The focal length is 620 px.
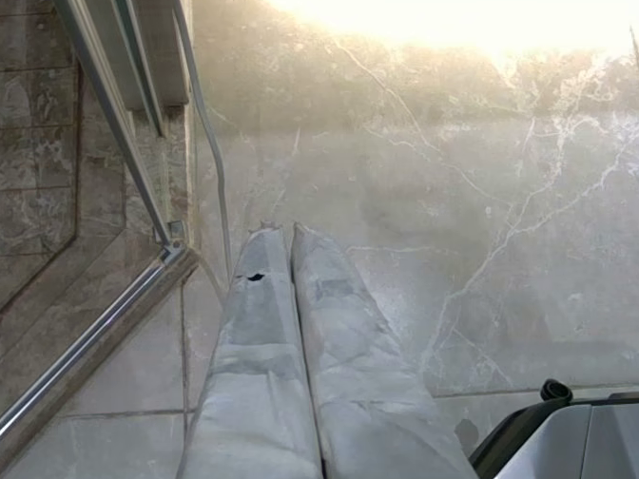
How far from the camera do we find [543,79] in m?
0.80

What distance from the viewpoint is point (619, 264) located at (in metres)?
0.73

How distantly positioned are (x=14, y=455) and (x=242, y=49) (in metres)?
0.53

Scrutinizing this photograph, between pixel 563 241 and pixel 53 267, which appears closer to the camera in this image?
pixel 53 267

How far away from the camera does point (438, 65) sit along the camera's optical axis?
785 millimetres

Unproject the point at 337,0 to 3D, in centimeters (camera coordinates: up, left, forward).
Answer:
(29.7, -1.8, 79.6)

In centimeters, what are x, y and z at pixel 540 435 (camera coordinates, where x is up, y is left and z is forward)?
(-13.1, -14.5, 42.7)

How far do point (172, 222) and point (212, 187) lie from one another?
7.4 cm

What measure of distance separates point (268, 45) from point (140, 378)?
426mm

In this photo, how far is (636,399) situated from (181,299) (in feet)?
1.40

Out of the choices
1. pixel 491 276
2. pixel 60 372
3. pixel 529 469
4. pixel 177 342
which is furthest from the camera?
pixel 491 276

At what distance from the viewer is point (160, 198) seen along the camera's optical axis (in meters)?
0.60

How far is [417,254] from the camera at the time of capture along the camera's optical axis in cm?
71.0

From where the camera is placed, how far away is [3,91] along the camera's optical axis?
0.70 meters

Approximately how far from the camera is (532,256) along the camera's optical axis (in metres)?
0.72

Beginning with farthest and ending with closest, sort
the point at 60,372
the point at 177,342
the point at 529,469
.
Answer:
the point at 177,342 → the point at 60,372 → the point at 529,469

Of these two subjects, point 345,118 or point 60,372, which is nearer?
point 60,372

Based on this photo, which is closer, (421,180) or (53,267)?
(53,267)

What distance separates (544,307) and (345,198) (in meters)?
0.25

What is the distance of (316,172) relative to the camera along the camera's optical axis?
72.4 centimetres

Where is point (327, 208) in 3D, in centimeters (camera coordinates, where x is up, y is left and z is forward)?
(3.5, -0.6, 71.3)

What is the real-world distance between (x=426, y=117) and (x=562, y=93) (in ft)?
0.55

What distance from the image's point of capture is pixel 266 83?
0.75m
